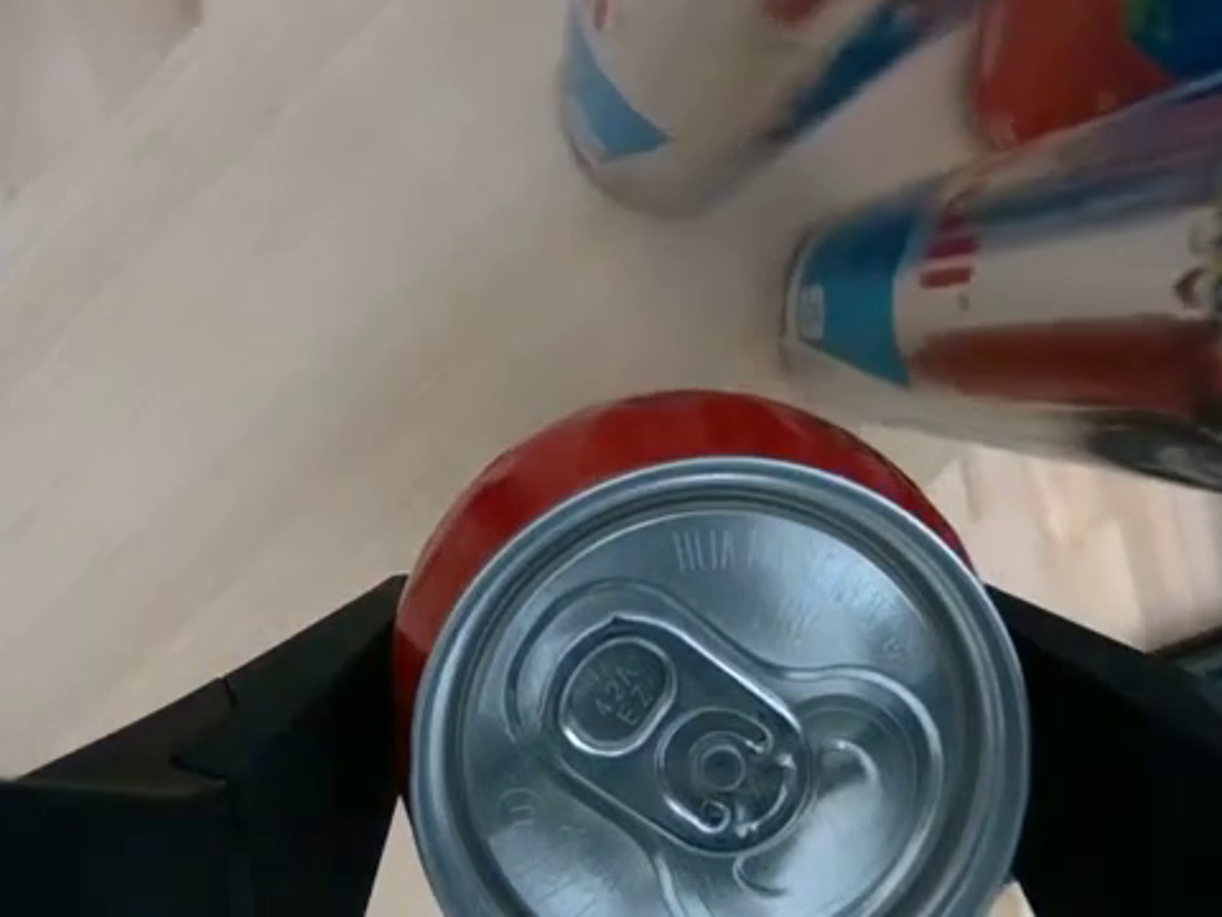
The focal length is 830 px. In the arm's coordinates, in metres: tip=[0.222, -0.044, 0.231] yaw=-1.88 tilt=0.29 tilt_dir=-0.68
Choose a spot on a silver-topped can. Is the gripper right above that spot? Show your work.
Silver-topped can: pixel (698, 77)
Going straight down, the gripper lands at: (688, 603)
Error right in the image ~ 0.004 m
Error up in the image ~ 0.073 m
Image right, in the arm's axes = (cos(yaw), sin(yaw)) = (cos(-1.88), sin(-1.88)) = (-0.304, -0.953)
Image up, in the arm's axes = (-sin(yaw), cos(yaw)) = (0.953, -0.304)
Move = error right * image right + error up * image up = 0.004 * (-0.304, -0.953) + 0.073 * (0.953, -0.304) = (0.068, -0.026) m
Target = tip + move = (0.222, -0.044) + (0.068, -0.026) = (0.290, -0.070) m
Distance to move = sqrt(0.068**2 + (-0.026)**2) = 0.073 m
Lined up (within 0.02 m)? 0.073 >= 0.02, so no
